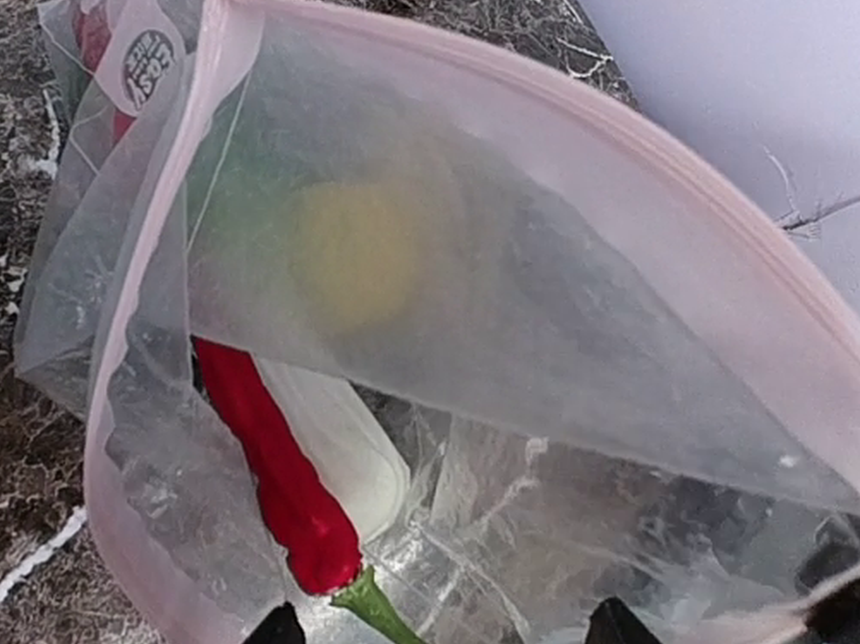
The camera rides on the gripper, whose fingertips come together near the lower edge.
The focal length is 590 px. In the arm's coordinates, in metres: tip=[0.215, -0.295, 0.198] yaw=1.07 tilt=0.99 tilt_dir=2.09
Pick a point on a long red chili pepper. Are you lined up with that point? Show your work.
Long red chili pepper: at (302, 514)
Where the gripper would land if it went straight down: (185, 568)
Gap right in the picture ≈ 0.012 m
Gap up in the picture ≈ 0.025 m
Picture right, in the arm's axes = (cos(yaw), sin(yaw)) = (cos(1.07), sin(1.07)) = (0.480, 0.877)
Picture up, in the arm's axes = (-sin(yaw), cos(yaw)) = (-0.877, 0.480)
Move = gap right · picture right + gap up · picture up = 0.012 · (0.480, 0.877) + 0.025 · (-0.877, 0.480) = (-0.016, 0.023) m
Target = tip + move = (0.215, -0.295) + (-0.016, 0.023) = (0.199, -0.272) m
Length of the move = √((-0.016)² + 0.023²) = 0.028 m
Lined up (within 0.02 m)? 0.028 ≥ 0.02, so no
